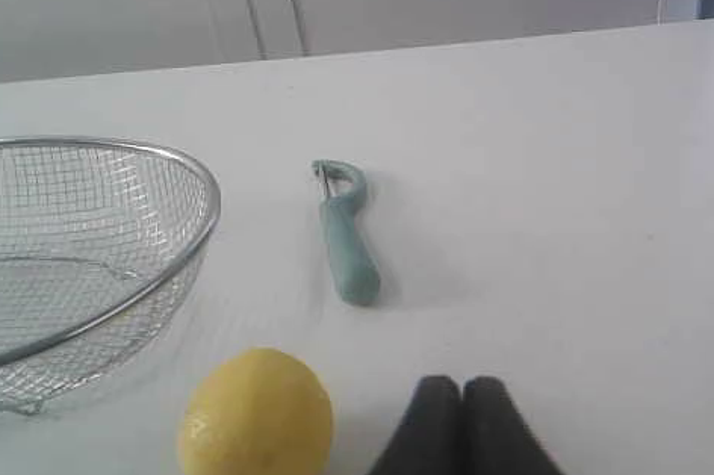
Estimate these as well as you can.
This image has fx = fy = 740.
From the fingertips, the distance to the lemon at x=256, y=427 comes to 6.9 inches.
The side-to-side move that centers the gripper on the basket at x=194, y=245 is 4.7 inches left.
With the gripper as reference, the peeler at x=347, y=236 sits to the left.
Measured along the approach axis, the fingertips are short of the basket at x=194, y=245 by 8.9 inches.
